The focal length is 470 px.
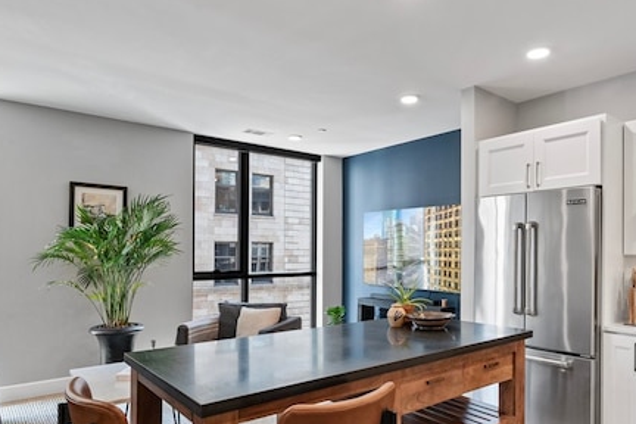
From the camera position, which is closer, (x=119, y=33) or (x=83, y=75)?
(x=119, y=33)

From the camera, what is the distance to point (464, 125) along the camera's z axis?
3978 millimetres

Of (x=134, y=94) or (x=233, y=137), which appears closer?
(x=134, y=94)

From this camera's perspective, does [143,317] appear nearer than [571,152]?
No

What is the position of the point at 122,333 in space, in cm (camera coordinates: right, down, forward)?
(-176, 111, 438)

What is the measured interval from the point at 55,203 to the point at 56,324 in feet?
3.82

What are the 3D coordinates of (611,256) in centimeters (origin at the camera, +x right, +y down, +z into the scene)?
(199, 30, 303)

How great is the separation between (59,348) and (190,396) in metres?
3.92

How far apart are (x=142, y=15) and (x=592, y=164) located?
295 centimetres

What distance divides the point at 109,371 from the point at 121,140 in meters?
2.54

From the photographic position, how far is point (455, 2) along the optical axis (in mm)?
2591

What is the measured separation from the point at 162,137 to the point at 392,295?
10.5ft

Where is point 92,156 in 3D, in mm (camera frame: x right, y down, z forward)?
(-2248, -537, 5014)

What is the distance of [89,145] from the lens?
16.4ft

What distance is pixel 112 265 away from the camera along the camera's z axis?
14.6ft

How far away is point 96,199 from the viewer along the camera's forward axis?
5010 millimetres

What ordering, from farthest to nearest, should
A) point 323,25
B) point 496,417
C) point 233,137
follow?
point 233,137 → point 323,25 → point 496,417

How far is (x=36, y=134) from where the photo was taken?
187 inches

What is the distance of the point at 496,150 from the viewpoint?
3.69m

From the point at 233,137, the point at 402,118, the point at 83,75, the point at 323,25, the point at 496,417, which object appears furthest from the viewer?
the point at 233,137

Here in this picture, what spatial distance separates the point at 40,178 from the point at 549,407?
15.9ft

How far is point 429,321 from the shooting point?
2.52 meters

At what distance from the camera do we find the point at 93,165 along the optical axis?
5.02 m
